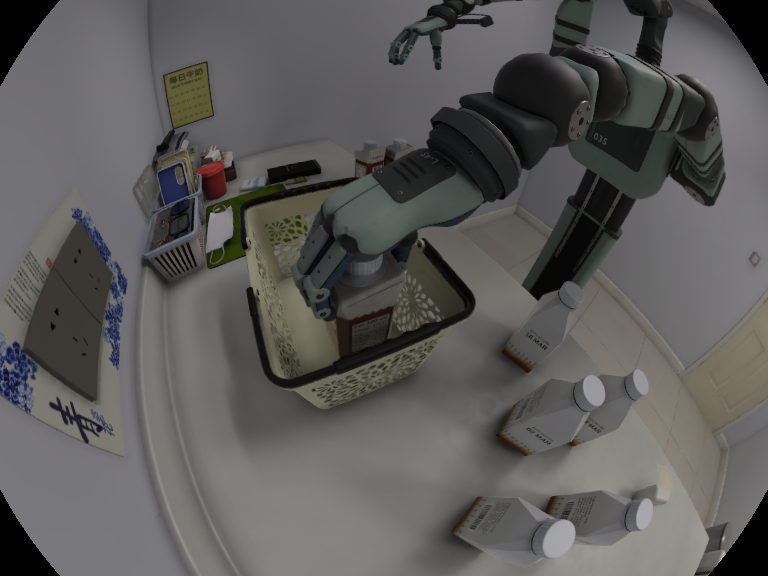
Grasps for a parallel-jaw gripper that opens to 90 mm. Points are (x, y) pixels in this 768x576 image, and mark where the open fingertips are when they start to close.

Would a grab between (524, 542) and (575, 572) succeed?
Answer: No

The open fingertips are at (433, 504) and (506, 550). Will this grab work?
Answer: No

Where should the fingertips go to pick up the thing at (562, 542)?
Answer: [[515, 574], [546, 497]]

